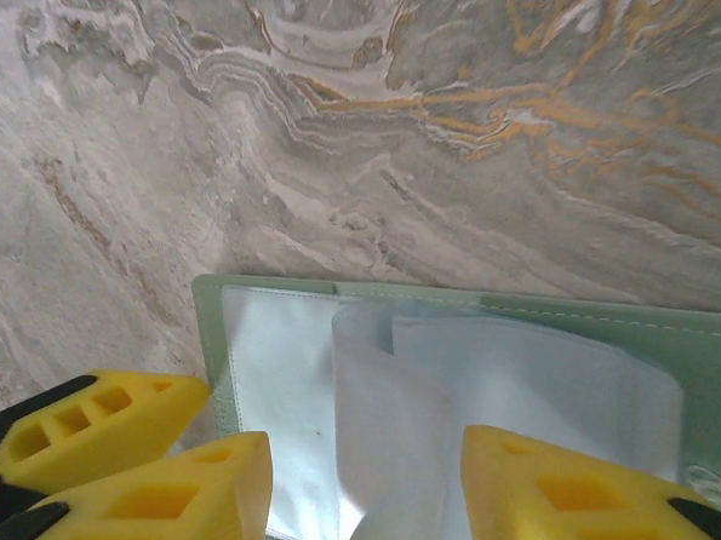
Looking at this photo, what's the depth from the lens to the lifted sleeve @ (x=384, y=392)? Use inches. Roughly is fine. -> 5 in
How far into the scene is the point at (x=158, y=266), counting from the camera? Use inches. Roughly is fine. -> 8 in
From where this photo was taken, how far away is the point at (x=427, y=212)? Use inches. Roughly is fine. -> 5 in
